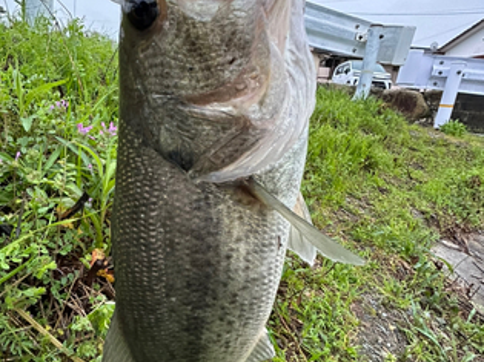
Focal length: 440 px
A string stretched from the rock at pixel column 407, row 103 to pixel column 314, row 347 would measure 422 centimetres.
Measured from the camera, the closer of the rock at pixel column 407, row 103 and pixel column 292, row 43 is pixel column 292, row 43.
The image puts pixel column 237, row 183 at a depth of 59 centimetres.
The distance from the camera to pixel column 203, row 120 comes out to 57 centimetres.
